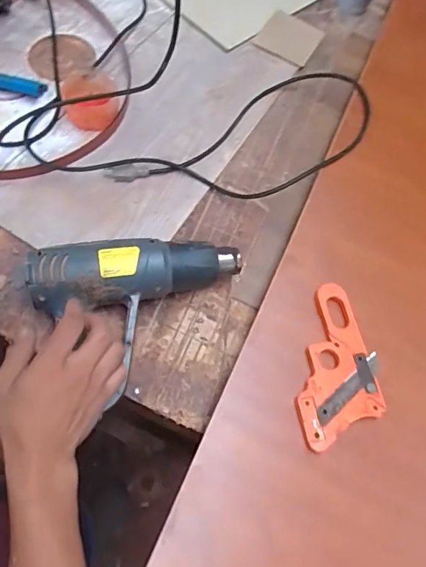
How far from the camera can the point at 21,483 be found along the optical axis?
1.183ft

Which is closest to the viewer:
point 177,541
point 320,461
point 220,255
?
point 177,541

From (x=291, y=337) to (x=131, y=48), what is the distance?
54.6 centimetres

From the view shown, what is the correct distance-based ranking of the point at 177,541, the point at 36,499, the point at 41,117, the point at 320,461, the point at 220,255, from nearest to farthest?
the point at 36,499
the point at 177,541
the point at 320,461
the point at 220,255
the point at 41,117

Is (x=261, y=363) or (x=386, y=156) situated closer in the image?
(x=261, y=363)

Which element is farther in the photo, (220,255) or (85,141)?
(85,141)

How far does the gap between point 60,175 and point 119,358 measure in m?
0.32

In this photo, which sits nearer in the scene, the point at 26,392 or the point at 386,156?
the point at 26,392

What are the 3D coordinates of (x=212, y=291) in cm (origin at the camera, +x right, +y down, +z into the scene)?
(-0.2, 0.9, 59.7)

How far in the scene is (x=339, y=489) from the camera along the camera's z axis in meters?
0.49

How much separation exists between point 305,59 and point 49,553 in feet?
2.60

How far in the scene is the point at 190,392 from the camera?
1.782 ft

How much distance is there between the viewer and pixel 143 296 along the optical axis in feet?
1.74

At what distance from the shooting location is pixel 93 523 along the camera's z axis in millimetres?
1164

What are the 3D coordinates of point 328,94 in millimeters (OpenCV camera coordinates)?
(186, -306, 738)

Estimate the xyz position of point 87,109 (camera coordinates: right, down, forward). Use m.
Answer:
(-0.182, -0.252, 0.634)

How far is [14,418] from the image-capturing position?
371mm

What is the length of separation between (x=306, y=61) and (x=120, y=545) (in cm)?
115.9

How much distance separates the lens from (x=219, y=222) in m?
0.64

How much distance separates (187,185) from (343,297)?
266mm

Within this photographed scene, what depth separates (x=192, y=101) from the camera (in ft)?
2.34

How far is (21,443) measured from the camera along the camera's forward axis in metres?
0.37

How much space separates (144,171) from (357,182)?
30.2 centimetres
